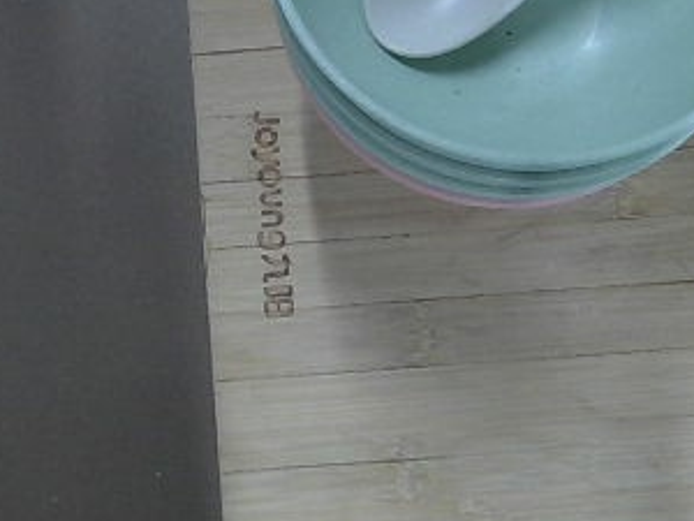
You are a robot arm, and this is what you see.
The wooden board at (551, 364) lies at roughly 14 in from the camera.
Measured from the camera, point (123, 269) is 15 in away.
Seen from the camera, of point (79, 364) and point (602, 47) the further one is point (79, 364).
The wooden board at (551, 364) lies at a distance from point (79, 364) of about 6 in.
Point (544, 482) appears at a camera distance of 14 in.
